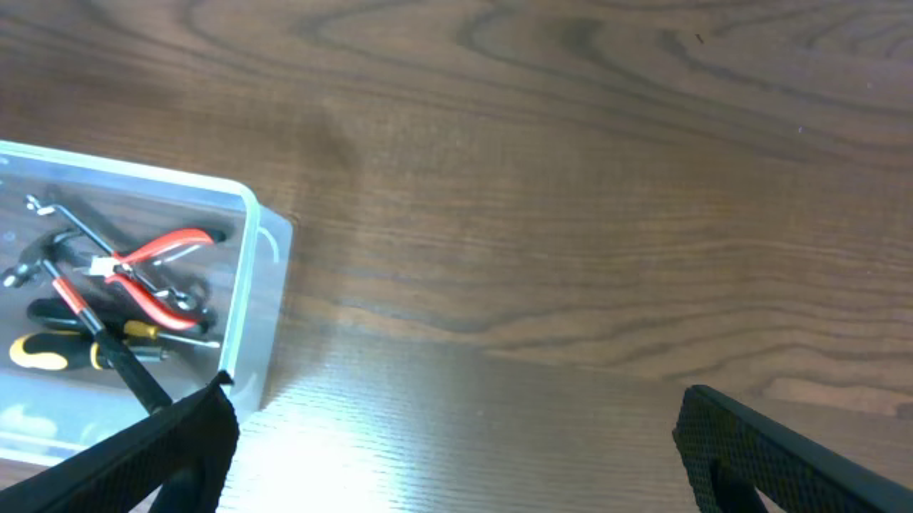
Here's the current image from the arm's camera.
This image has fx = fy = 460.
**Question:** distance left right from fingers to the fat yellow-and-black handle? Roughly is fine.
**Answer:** Looks like 308 millimeters left.

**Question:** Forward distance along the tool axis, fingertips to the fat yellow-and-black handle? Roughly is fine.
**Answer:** Something like 213 millimeters.

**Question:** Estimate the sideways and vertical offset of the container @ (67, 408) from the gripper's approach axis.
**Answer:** The gripper should go 315 millimeters left and 198 millimeters down.

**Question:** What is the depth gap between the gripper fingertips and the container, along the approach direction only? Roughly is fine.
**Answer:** 214 millimeters more.

